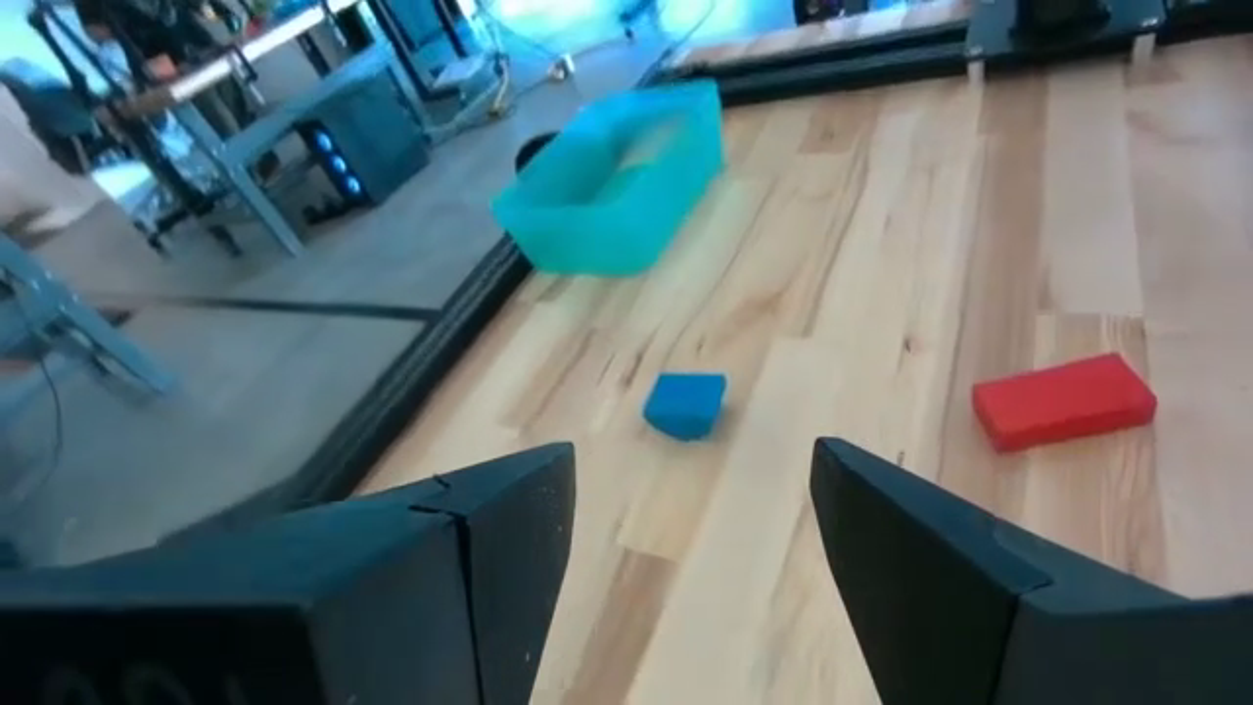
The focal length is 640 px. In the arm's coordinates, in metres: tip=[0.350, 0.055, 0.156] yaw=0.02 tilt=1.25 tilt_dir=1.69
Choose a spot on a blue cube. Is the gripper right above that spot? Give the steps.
Blue cube: pixel (684, 404)
Spot straight below the gripper: below the picture
Offset right in the picture ≈ -0.027 m
Offset up in the picture ≈ 0.170 m
Picture right, in the arm's axes = (cos(yaw), sin(yaw)) = (cos(0.02), sin(0.02)) = (1.000, 0.020)
Picture up, in the arm's axes = (-sin(yaw), cos(yaw)) = (-0.020, 1.000)
Move = offset right × picture right + offset up × picture up = -0.027 × (1.000, 0.020) + 0.170 × (-0.020, 1.000) = (-0.030, 0.169) m
Goal = tip + move = (0.350, 0.055) + (-0.030, 0.169) = (0.320, 0.224) m
Distance to move = √((-0.030)² + 0.169²) = 0.172 m
Lined up (within 0.02 m)? 0.172 ≥ 0.02, so no
